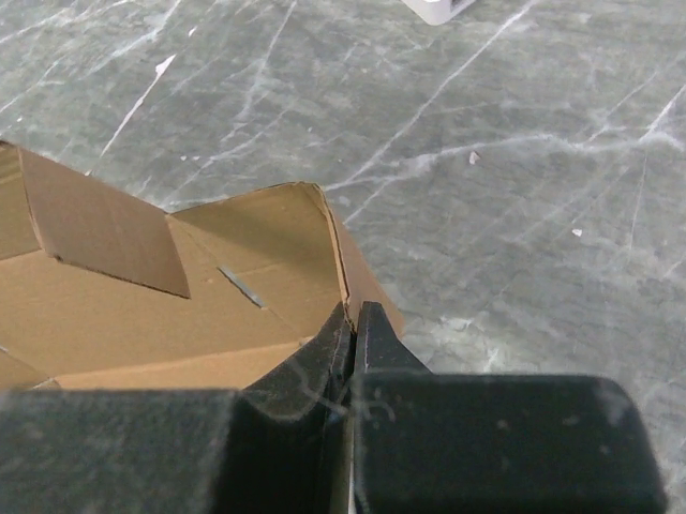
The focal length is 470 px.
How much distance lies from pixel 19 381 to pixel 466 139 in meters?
0.300

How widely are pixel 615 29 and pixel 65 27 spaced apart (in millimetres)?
452

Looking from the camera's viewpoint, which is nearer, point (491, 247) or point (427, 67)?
point (491, 247)

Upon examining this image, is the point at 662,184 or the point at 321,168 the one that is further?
the point at 321,168

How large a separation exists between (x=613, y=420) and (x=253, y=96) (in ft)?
1.157

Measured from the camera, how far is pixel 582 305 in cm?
24.2

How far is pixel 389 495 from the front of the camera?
0.029m

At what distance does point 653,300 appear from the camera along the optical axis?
0.232 metres

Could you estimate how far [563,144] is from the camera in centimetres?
27.0

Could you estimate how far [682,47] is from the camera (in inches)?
10.48

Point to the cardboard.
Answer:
(78, 289)

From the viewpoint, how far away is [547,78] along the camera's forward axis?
0.938 ft

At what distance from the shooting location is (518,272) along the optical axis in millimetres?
257

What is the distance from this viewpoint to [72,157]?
1.250ft

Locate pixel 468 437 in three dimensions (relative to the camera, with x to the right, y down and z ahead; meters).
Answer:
(0.008, 0.012, 0.031)

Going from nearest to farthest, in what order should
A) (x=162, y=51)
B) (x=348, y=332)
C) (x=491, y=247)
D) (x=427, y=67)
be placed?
1. (x=348, y=332)
2. (x=491, y=247)
3. (x=427, y=67)
4. (x=162, y=51)

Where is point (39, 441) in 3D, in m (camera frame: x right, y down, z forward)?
(-0.020, 0.013, 0.033)

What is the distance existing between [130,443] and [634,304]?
0.264 meters
